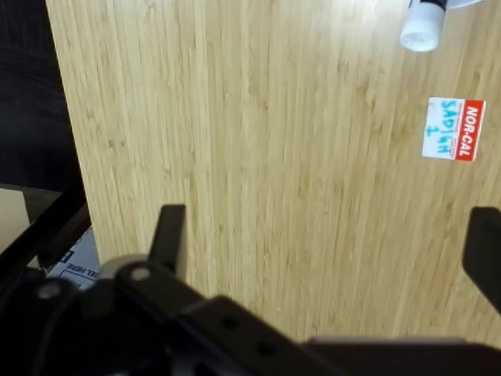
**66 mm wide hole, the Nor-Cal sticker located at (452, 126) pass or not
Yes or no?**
Yes.

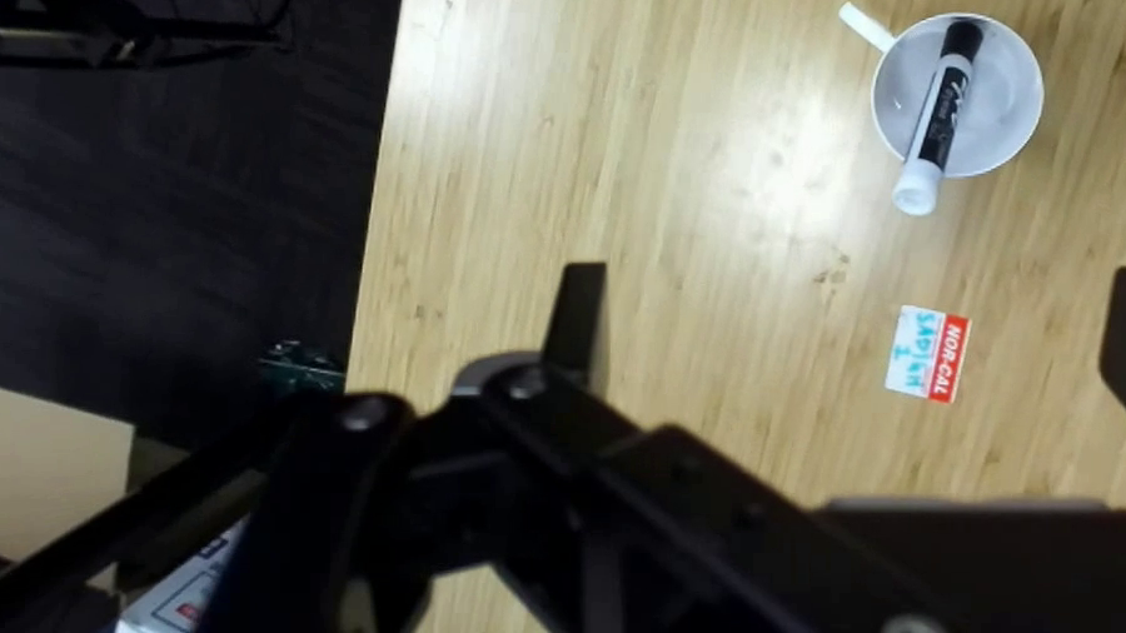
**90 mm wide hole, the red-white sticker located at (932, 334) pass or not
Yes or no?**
Yes.

